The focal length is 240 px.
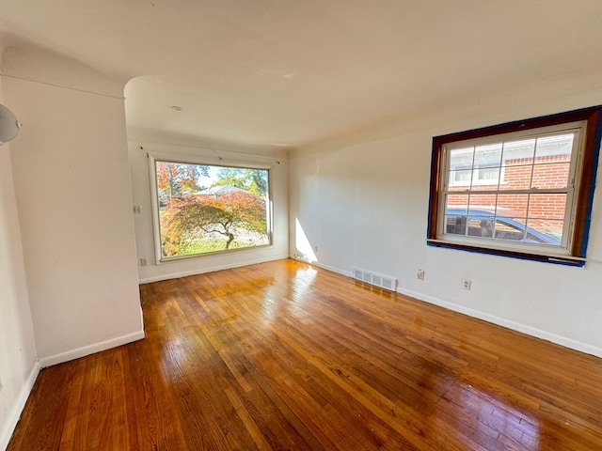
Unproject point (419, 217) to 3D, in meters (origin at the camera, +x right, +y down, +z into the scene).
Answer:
(1.51, -0.10, 3.10)

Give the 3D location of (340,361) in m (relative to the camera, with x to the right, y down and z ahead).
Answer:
(0.31, 1.09, 1.96)

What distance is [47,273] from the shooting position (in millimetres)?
1860

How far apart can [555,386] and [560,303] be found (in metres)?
0.84

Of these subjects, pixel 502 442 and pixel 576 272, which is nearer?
pixel 502 442

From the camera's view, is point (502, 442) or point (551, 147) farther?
point (551, 147)

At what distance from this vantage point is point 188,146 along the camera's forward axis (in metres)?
3.97

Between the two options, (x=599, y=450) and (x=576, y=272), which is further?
(x=576, y=272)

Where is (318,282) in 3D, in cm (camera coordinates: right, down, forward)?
(27, 89, 380)

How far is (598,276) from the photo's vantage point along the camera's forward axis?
2023 mm

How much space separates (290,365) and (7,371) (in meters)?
1.70

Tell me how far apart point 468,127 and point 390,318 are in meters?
2.23

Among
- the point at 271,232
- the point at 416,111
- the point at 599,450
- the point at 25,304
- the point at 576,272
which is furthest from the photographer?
the point at 271,232

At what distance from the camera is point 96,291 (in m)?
2.05

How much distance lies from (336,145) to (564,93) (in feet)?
8.62

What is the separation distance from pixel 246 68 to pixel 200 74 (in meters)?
0.41

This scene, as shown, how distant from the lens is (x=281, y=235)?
17.3 ft

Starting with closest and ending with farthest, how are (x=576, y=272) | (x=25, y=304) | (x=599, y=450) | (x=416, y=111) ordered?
(x=599, y=450)
(x=25, y=304)
(x=576, y=272)
(x=416, y=111)

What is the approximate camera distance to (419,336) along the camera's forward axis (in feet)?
7.58

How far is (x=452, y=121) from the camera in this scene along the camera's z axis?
2738 mm

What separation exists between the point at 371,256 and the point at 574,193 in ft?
7.17

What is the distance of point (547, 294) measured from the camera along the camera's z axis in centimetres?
225

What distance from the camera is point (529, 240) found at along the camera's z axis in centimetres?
240
